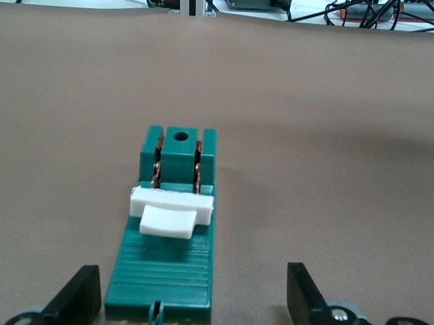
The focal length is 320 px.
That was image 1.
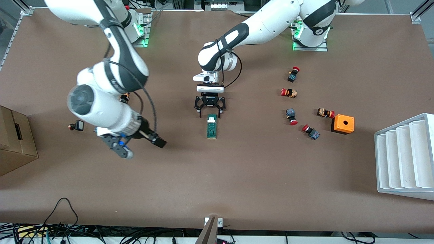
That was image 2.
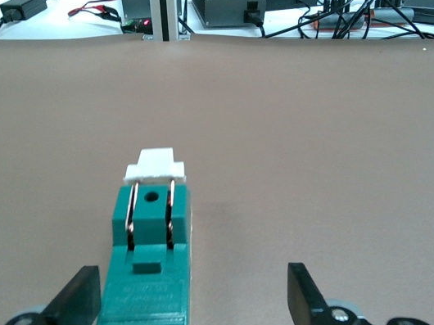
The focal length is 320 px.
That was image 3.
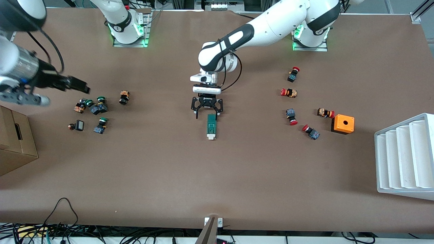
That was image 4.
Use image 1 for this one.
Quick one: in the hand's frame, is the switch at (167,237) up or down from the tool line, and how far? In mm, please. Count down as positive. -25
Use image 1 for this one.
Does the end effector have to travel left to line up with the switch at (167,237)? Yes
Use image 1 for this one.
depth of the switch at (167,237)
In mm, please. 142
